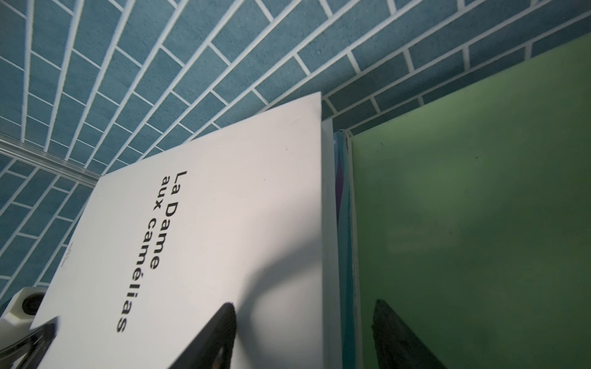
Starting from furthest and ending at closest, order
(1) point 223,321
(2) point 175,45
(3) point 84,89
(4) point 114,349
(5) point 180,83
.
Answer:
(3) point 84,89
(5) point 180,83
(2) point 175,45
(4) point 114,349
(1) point 223,321

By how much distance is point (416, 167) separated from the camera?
5.22 inches

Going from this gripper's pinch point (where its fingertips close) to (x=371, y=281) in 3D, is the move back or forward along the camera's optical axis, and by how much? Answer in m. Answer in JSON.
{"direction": "forward", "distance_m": 0.027}

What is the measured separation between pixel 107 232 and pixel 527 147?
311 mm

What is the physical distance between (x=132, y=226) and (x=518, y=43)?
1.566ft

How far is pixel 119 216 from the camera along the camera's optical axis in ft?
0.634

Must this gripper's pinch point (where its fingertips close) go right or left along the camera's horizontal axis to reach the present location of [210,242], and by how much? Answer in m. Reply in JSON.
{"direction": "left", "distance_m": 0.053}

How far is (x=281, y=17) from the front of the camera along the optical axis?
263 millimetres

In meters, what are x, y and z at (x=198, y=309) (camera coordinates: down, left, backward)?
(0.057, 0.054, -0.110)

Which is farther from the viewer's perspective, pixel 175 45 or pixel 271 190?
pixel 175 45

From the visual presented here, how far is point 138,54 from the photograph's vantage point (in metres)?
0.317

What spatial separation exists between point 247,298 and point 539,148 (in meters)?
0.156

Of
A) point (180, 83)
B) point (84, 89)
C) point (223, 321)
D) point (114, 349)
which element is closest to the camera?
point (223, 321)

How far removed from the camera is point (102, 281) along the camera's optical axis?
0.168 m

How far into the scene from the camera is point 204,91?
36.1 cm

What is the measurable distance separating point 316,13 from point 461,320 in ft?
1.029

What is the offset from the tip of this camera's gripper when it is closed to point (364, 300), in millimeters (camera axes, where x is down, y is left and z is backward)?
(7, -38, -25)

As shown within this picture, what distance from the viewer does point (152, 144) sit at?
0.495m

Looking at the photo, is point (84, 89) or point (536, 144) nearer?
point (536, 144)

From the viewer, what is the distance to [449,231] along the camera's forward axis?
0.109 m

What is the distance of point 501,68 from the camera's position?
292 mm

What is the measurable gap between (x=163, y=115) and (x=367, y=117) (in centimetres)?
39.9

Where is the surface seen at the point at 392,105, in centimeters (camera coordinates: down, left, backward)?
(-14.0, -15.7, -35.3)

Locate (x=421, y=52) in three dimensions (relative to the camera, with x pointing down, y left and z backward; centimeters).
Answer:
(-18.0, -16.5, -28.3)

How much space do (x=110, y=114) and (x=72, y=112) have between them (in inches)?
3.29

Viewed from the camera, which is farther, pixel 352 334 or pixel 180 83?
pixel 180 83

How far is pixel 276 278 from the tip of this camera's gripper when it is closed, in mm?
17
